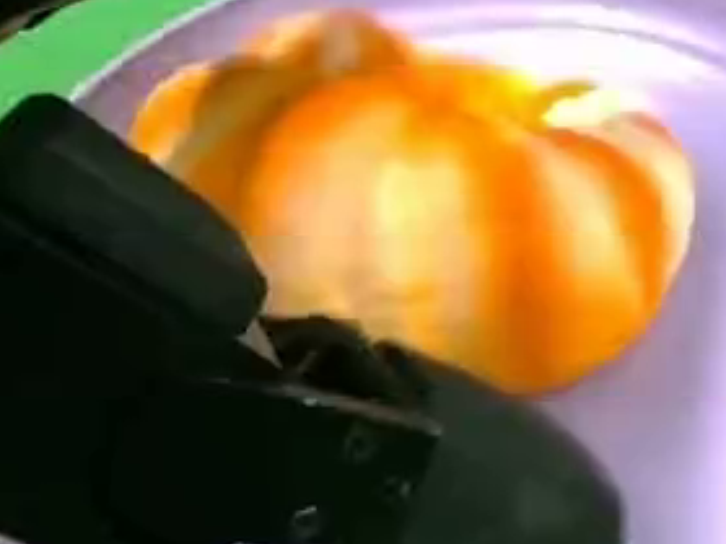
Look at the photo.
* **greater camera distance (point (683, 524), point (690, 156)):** point (690, 156)
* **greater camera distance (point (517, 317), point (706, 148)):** point (706, 148)
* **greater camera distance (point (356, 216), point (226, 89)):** point (226, 89)
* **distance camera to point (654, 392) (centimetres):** 18.6
